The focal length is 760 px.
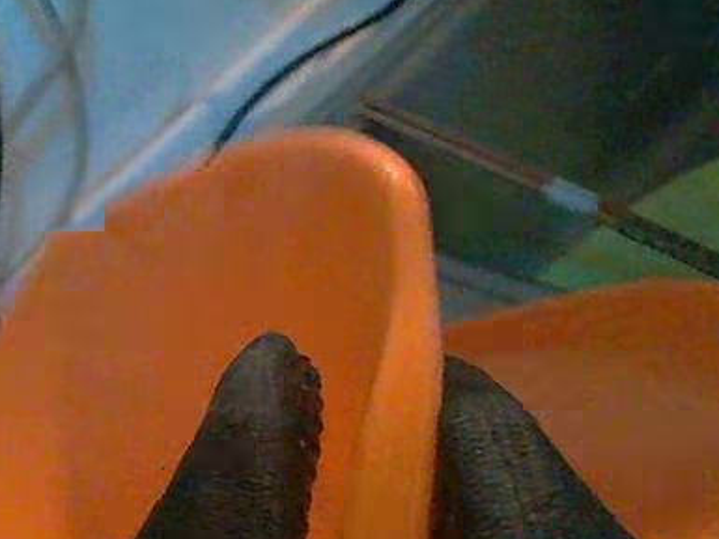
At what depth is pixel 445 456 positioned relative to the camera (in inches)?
2.87

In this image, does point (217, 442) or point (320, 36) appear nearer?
point (217, 442)

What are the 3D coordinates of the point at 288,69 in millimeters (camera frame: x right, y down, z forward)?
(-46, -125, 482)

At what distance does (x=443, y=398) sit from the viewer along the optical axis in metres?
0.077

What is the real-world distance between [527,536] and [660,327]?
0.353 feet

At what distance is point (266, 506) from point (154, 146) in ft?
1.396

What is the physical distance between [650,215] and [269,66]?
0.815 feet

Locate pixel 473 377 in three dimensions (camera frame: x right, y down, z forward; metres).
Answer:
(0.012, 0.012, 0.080)

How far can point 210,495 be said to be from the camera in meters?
0.064

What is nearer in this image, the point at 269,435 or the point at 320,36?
the point at 269,435

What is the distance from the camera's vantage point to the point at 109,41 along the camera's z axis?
16.98 inches

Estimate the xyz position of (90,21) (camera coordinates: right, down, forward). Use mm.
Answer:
(-152, -140, 423)

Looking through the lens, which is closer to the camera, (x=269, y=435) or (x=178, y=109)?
(x=269, y=435)

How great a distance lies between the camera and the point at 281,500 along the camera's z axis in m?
0.064

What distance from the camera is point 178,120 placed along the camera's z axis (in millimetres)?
465

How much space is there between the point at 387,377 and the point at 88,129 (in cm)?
40.9

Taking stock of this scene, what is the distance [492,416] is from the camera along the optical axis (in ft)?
0.240

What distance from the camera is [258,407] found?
0.074 metres

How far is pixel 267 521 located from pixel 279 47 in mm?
449

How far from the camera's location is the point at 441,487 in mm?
73

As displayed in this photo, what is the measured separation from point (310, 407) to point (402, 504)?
0.68 inches
